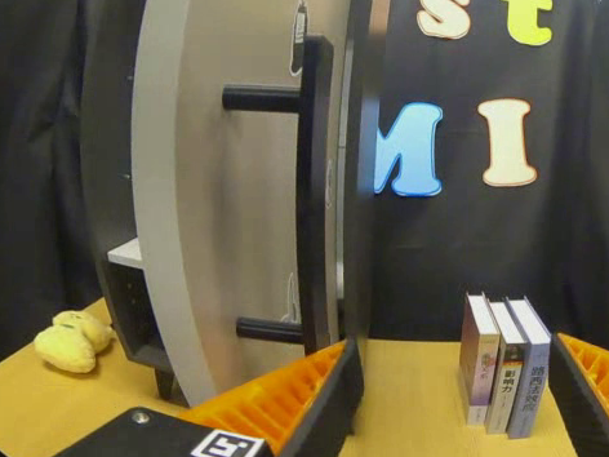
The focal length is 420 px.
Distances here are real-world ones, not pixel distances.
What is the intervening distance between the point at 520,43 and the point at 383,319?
107.7cm

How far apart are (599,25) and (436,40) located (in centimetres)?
57.5

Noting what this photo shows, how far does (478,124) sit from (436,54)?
0.28 m

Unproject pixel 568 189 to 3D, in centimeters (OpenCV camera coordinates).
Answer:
(79.7, -12.3, 110.4)

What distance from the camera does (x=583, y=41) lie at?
40.39 inches

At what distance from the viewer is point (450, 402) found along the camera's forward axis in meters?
0.71

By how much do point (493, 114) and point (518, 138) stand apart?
0.12 meters

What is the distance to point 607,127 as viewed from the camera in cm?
96.2

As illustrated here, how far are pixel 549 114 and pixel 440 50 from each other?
1.349ft

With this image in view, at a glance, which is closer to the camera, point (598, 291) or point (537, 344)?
point (537, 344)

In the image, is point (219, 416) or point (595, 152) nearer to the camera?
point (219, 416)

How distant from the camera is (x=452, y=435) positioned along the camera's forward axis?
61.7 cm

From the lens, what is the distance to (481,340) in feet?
1.83

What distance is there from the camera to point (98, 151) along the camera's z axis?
22.38 inches

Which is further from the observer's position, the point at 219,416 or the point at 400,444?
the point at 400,444

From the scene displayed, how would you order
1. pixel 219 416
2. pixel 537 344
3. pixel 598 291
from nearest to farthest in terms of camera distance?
pixel 219 416 < pixel 537 344 < pixel 598 291

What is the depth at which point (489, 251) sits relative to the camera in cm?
116.3

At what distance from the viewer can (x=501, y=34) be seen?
3.517ft

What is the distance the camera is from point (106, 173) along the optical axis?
59.7cm

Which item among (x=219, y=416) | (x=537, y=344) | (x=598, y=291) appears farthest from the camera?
(x=598, y=291)

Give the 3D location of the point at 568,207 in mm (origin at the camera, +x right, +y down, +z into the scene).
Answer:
(798, -57, 1113)

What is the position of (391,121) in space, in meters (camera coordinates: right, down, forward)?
(0.240, -0.347, 1.150)

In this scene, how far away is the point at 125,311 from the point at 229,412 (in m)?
0.66
